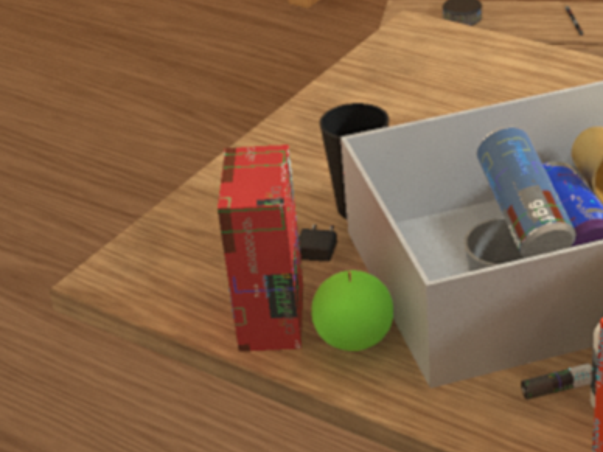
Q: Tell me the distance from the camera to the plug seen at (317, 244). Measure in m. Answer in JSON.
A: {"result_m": 1.42}
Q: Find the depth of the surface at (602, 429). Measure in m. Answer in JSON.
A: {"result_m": 1.14}
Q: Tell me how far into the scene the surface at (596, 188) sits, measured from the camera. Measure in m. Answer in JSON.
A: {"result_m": 1.40}
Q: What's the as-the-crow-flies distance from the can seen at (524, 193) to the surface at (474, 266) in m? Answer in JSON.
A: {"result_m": 0.09}
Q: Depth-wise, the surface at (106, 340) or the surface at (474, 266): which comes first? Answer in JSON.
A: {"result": "surface at (474, 266)"}
